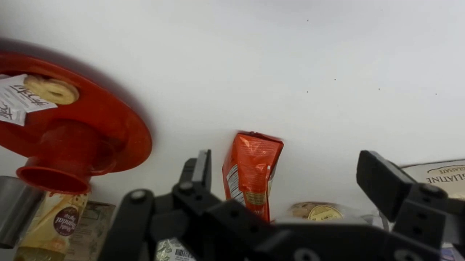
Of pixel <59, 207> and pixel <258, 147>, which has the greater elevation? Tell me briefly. Pixel <59, 207> is higher.
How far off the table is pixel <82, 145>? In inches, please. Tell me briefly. It's 1.5 inches up.
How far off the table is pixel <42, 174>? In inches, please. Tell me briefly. It's 2.6 inches up.
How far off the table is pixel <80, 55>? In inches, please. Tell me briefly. It's 0.0 inches up.
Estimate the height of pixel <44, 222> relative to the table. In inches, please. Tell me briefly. Its height is 3.6 inches.
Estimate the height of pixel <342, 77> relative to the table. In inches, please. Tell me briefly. It's 0.0 inches up.
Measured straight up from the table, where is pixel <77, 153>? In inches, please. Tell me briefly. It's 2.0 inches up.
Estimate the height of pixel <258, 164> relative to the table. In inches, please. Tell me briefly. It's 1.9 inches up.
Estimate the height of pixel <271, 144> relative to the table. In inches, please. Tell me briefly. It's 0.7 inches up.
